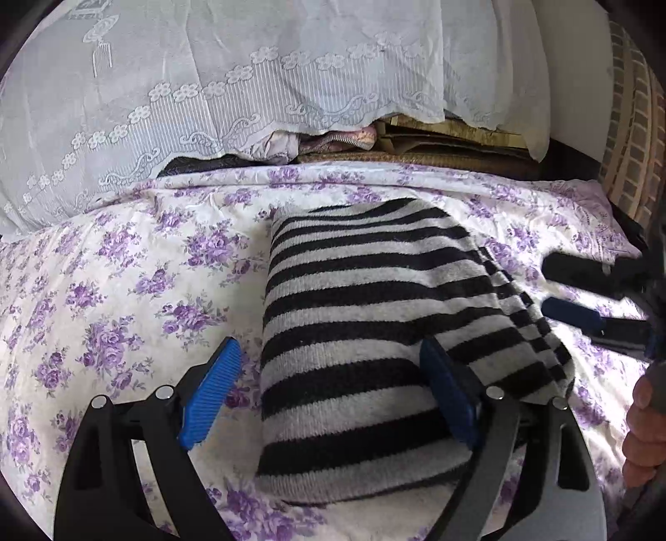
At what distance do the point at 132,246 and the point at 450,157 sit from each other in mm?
615

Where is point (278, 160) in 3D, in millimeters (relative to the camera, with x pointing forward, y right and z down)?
(467, -102, -222)

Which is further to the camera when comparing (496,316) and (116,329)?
(116,329)

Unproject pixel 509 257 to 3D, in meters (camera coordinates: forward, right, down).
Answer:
(0.239, 0.204, -0.017)

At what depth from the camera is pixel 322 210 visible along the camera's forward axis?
0.256 m

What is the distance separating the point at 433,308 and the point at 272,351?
0.091 metres

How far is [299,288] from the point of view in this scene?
0.153m

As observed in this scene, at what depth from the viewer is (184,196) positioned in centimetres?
32.2

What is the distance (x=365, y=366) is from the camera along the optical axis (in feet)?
0.346

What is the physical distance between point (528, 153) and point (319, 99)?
58.6cm

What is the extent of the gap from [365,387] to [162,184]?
433 millimetres

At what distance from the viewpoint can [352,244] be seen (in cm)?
18.6

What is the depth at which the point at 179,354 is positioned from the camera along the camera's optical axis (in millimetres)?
171

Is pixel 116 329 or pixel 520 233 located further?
pixel 520 233

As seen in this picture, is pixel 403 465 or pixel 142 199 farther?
pixel 142 199

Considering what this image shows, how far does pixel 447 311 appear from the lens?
13.9 centimetres

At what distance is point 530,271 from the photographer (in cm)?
22.3
